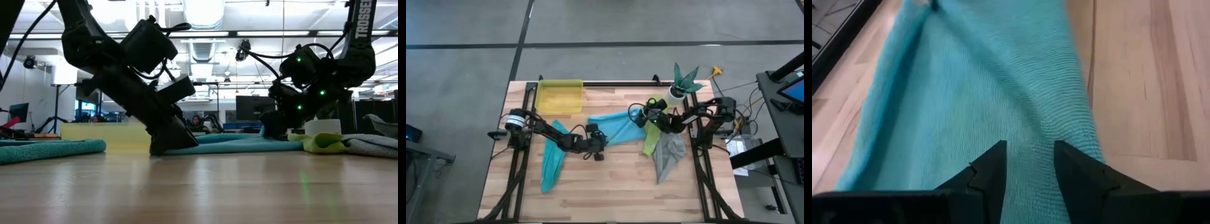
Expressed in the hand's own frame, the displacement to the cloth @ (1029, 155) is 0.1 centimeters to the left, 0.5 centimeters down and 0.1 centimeters forward.
